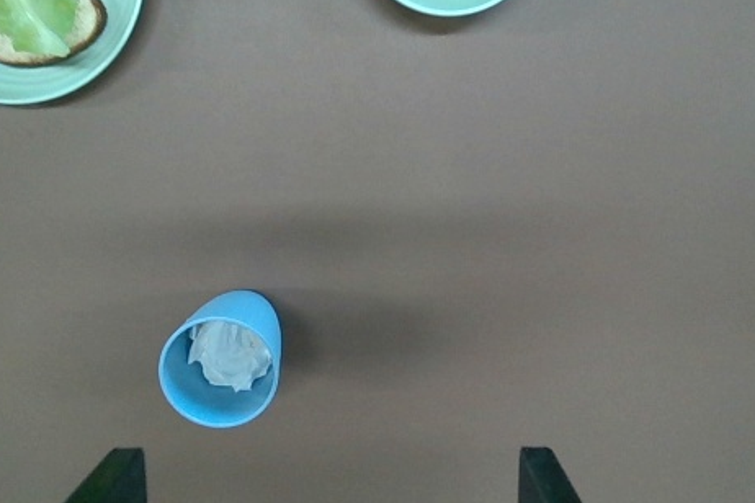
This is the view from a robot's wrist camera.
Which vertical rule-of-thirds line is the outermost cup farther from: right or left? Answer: right
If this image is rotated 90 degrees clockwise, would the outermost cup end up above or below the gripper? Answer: above
